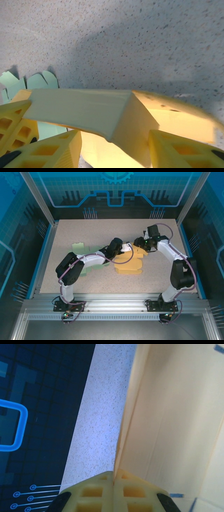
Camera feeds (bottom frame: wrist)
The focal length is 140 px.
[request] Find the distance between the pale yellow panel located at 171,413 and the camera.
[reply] 11.1 centimeters.
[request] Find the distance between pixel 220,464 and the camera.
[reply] 10.5 centimeters.
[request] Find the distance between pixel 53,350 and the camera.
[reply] 37.9 centimeters.
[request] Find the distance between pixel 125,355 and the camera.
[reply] 30.9 centimeters.
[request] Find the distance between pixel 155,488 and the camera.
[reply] 6.7 centimeters.
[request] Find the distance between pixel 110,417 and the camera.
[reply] 31.3 centimeters.
